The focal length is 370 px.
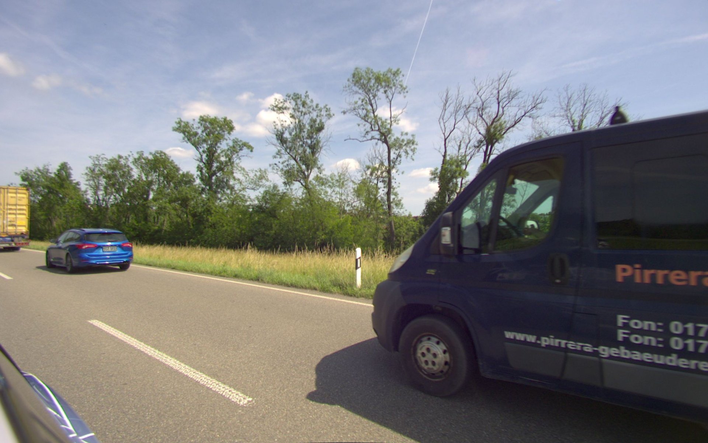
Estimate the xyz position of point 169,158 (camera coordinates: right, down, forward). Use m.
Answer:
(-26.28, -8.84, 54.05)

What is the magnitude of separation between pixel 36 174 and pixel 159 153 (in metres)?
41.5

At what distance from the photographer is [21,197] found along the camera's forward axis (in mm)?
21760

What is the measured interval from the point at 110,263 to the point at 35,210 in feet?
54.8

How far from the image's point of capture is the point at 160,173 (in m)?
61.7

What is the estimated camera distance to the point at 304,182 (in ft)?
154

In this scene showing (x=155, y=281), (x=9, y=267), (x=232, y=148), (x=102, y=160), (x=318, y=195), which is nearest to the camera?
(x=155, y=281)

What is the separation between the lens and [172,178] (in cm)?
5278

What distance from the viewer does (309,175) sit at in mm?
48268

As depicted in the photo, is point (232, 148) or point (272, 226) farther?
point (232, 148)

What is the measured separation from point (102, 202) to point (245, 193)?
113 ft

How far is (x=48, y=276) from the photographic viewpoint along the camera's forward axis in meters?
11.5

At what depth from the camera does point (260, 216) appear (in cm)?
4376

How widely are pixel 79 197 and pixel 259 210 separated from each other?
40.7 meters

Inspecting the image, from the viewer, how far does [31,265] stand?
49.2ft

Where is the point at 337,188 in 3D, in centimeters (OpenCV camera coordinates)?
(-120, -356, 4256)

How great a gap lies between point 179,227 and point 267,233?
68.6ft

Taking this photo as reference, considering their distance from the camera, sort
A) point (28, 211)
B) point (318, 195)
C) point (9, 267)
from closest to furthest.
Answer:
point (9, 267) → point (28, 211) → point (318, 195)

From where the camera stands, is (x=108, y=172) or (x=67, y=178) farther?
(x=67, y=178)

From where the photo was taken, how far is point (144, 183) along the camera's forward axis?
214 feet

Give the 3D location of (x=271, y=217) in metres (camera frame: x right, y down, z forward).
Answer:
(-10.14, -0.28, 48.44)

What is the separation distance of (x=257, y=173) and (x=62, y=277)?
48372mm
